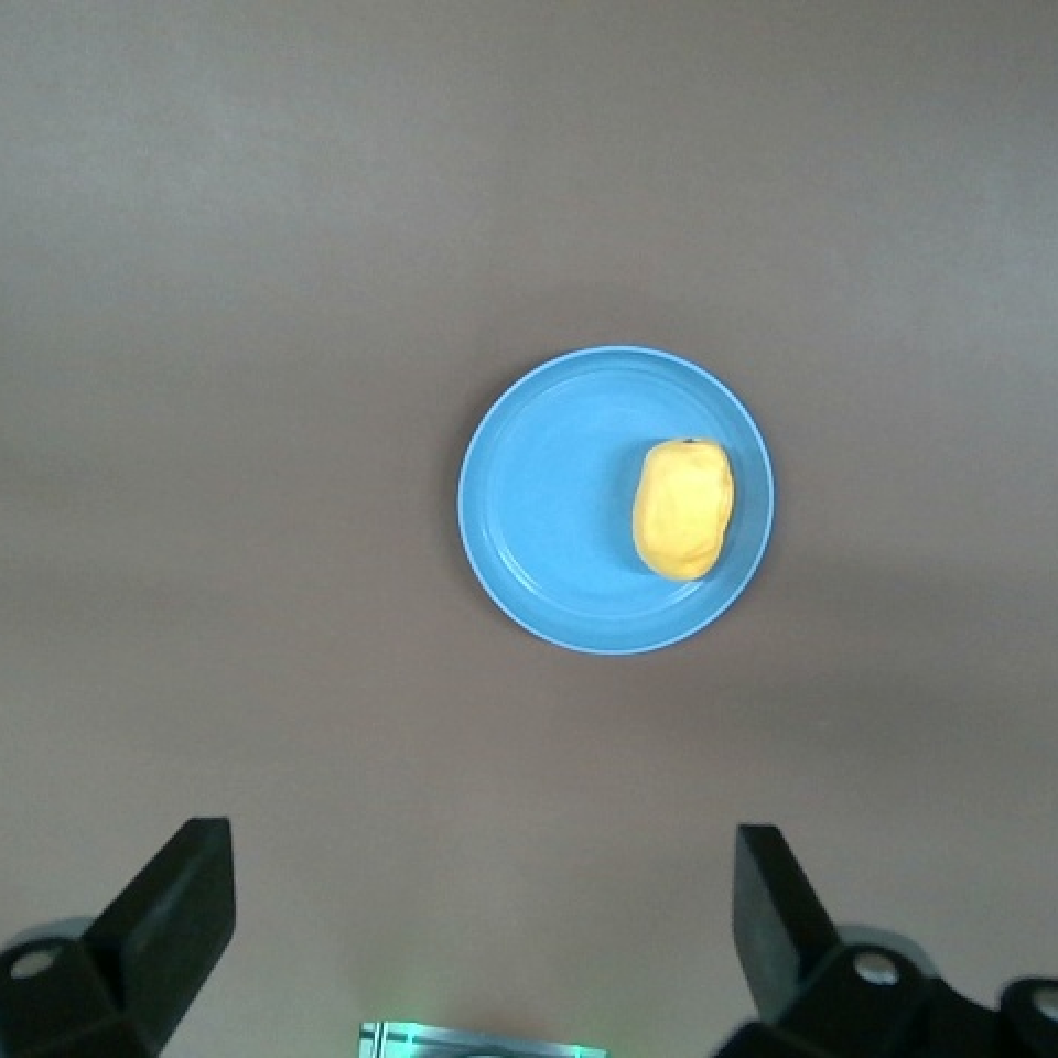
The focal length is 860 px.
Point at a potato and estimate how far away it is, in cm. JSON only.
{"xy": [682, 512], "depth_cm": 51.3}
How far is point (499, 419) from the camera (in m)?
0.535
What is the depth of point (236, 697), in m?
0.592
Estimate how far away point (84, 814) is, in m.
0.614
